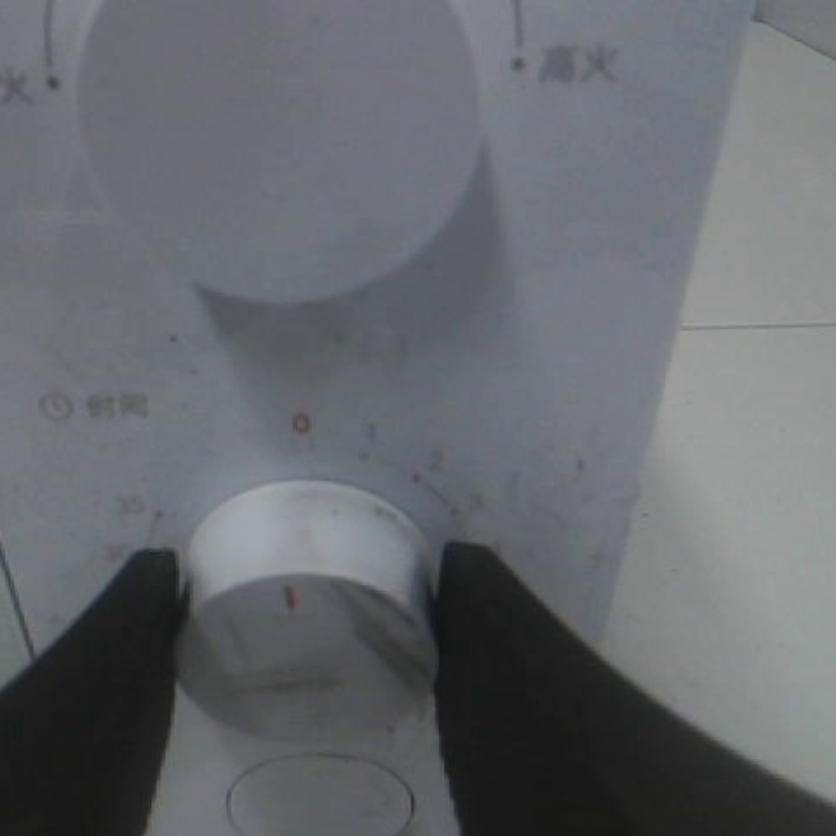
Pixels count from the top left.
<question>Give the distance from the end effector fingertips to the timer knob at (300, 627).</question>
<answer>Around 0.4 in.</answer>
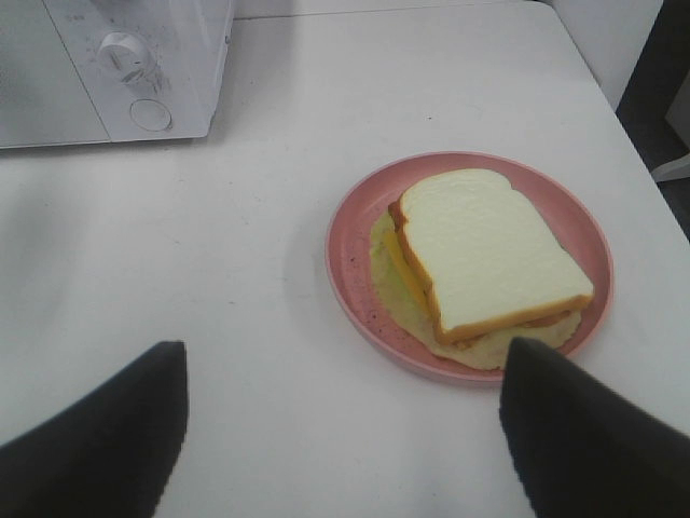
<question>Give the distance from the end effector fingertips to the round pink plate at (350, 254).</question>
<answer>Around 12.4 in.</answer>
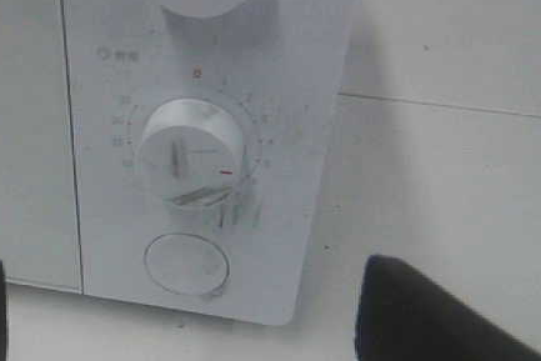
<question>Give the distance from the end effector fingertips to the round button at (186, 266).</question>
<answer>Around 5.6 in.</answer>
